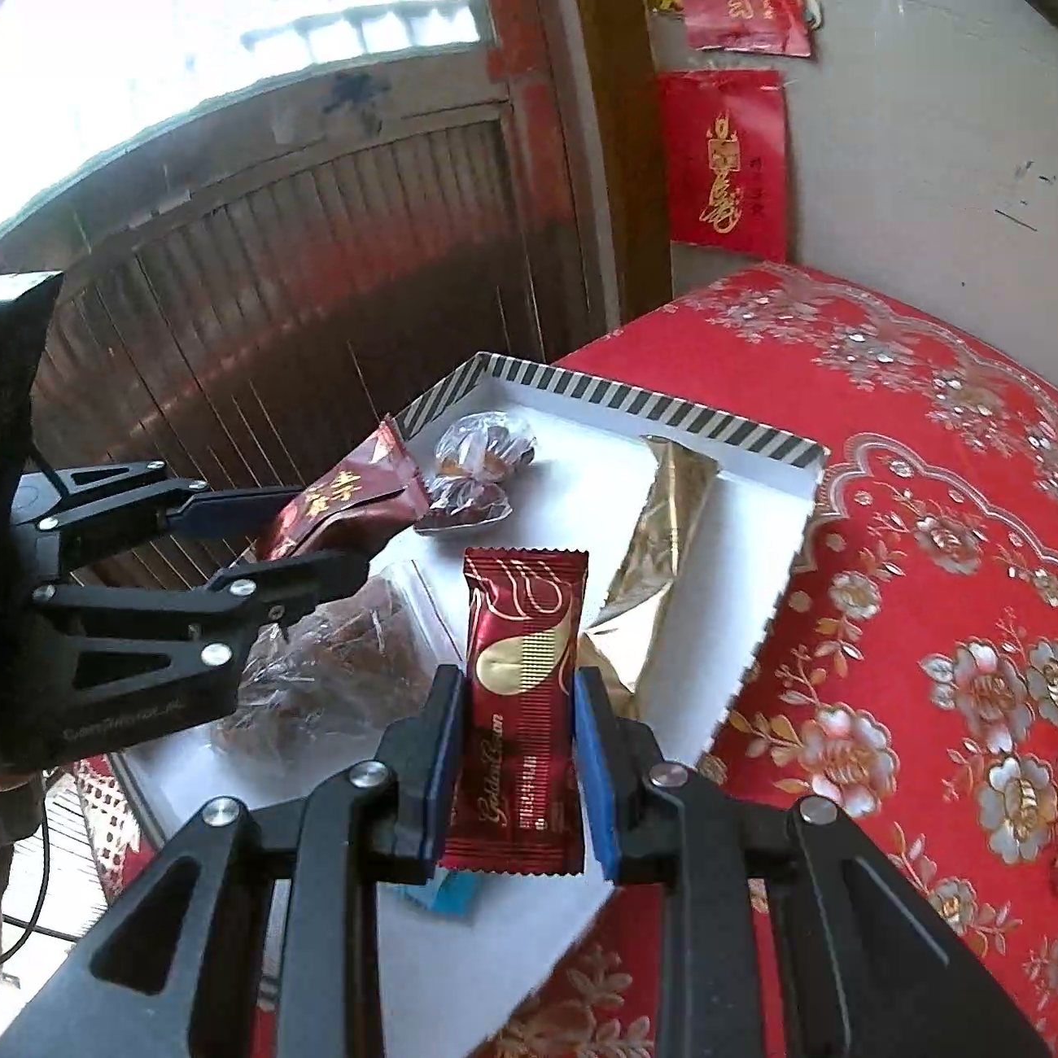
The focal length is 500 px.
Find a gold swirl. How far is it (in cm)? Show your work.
Pixel: (504, 669)
Edges: (479, 682), (569, 636)
Size in pixels = √((569 − 479)² + (682 − 636)²) = 101 px
Real size ≈ 2.5 cm
Distance = focal length × real size ÷ size in pixels = 500 × 2.5 ÷ 101 = 12.4 cm
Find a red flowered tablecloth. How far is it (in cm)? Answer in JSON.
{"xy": [931, 569], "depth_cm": 19.4}
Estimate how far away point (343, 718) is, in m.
0.19
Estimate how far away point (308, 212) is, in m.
0.35
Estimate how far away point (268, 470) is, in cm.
47.1
